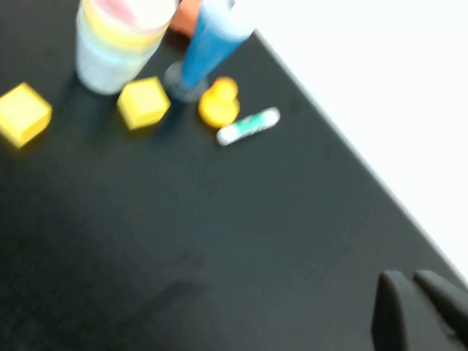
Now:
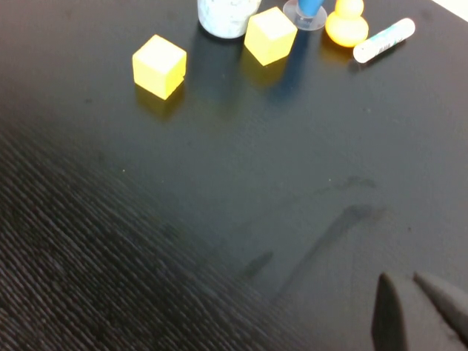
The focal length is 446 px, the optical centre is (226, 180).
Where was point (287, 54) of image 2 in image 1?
[156, 123]
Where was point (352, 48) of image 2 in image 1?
[218, 129]
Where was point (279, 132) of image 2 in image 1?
[128, 201]
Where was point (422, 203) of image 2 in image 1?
[235, 287]
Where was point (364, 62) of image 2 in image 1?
[226, 144]
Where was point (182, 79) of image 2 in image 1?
[44, 129]
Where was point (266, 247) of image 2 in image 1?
[83, 316]
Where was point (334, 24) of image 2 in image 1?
[206, 105]
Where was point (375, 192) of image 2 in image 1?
[198, 272]
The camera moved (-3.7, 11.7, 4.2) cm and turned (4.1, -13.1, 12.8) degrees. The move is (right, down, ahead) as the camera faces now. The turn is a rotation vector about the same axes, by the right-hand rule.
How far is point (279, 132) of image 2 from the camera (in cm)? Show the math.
Same point in image 1: (128, 201)
Lens distortion: small
Corrected for the turn = (128, 201) rotated by (-4.1, 13.1, -12.8) degrees = (241, 242)
Shift in y = 242 − 132 = 110 px
Pixels from centre = 242 − 180 = 62 px
Depth = (focal length × move down − pixels from centre × move ahead) ÷ shift = (446 × 11.7 − 62 × 4.2) ÷ 110 = (5218.2 − 260.4) ÷ 110 = 4957.8 ÷ 110 = 45.1 cm
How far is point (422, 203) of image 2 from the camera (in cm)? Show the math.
Same point in image 1: (235, 287)
Lens distortion: small
Corrected for the turn = (235, 287) rotated by (-4.1, 13.1, -12.8) degrees = (369, 309)
Shift in y = 309 − 203 = 106 px
Pixels from centre = 309 − 180 = 129 px
Depth = (focal length × move down − pixels from centre × move ahead) ÷ shift = (446 × 11.7 − 129 × 4.2) ÷ 106 = (5218.2 − 541.8) ÷ 106 = 4676.4 ÷ 106 = 44.1 cm
